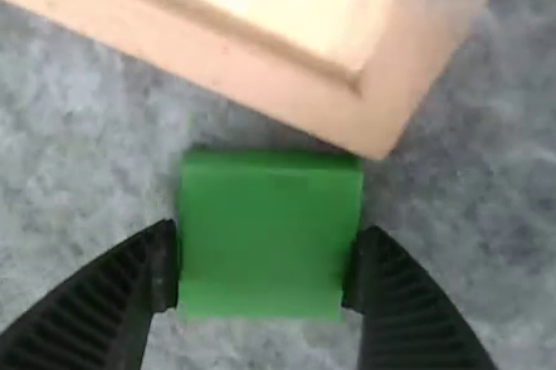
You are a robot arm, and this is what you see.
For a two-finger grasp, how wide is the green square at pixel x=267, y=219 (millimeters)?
Around 35 millimeters across.
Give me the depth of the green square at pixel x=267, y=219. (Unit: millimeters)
114 millimeters from the camera.
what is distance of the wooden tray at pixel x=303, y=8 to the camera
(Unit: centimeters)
10.2 centimeters.
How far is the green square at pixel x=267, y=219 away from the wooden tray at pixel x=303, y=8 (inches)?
approx 1.6 inches
